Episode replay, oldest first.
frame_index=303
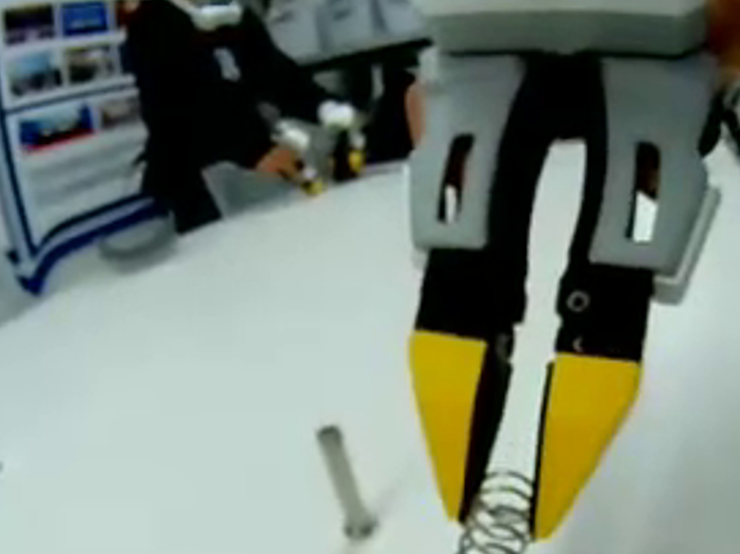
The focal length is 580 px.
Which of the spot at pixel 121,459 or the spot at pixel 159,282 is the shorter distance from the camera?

The spot at pixel 121,459, by the look of it.

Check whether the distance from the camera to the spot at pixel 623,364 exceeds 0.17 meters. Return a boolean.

False

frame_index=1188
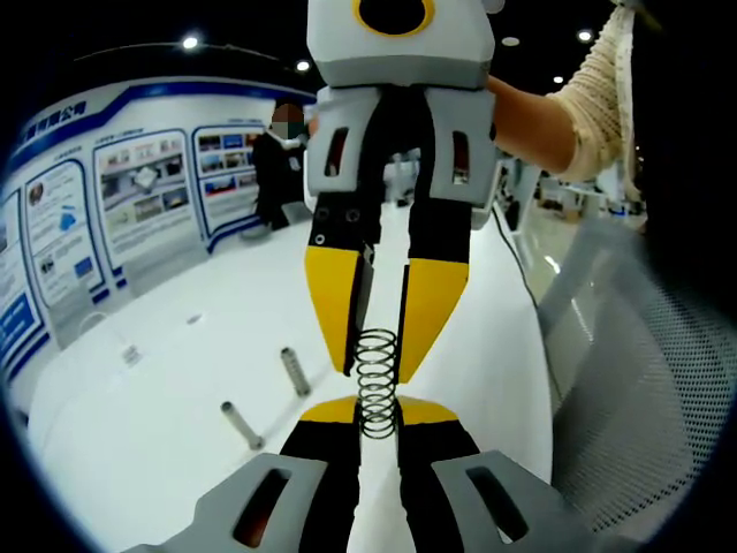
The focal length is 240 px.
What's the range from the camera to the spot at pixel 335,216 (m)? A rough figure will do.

Around 0.09 meters.

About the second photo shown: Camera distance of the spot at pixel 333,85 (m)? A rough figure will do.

I'd say 0.09 meters.

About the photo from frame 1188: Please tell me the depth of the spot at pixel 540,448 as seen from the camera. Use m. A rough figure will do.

Looks like 0.13 meters.

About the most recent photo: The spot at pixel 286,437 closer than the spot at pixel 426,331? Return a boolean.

False

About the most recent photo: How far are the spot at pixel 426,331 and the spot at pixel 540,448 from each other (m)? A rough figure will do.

Estimated: 0.18 meters.

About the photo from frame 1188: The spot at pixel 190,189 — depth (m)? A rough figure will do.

The depth is 1.64 meters.

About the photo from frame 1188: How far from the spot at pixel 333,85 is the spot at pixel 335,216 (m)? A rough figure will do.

Around 0.07 meters, point to point.

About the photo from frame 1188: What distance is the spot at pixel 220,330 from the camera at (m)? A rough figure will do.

Approximately 0.37 meters.

